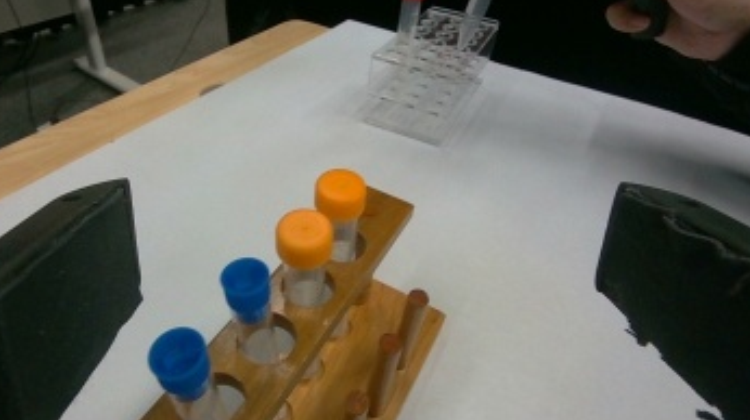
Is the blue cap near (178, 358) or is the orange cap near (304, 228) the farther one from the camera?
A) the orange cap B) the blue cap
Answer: A) the orange cap
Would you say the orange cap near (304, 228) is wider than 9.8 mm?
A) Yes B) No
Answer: A) Yes
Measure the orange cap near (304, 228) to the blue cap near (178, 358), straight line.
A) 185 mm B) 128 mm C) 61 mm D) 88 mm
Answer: C) 61 mm
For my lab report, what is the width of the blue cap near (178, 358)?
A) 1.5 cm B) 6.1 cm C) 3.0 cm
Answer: A) 1.5 cm
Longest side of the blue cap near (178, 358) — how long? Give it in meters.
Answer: 0.022 m.
